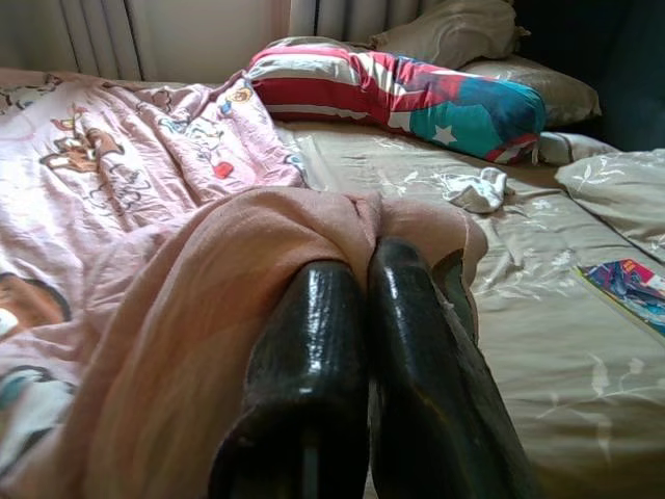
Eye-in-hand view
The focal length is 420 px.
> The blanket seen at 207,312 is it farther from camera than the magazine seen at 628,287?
No
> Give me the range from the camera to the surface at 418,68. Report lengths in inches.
44.0 inches
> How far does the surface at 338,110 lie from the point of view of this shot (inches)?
46.7 inches
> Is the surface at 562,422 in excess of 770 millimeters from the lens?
No
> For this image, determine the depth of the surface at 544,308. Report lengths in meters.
0.645 meters
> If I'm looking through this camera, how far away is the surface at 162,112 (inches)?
43.6 inches
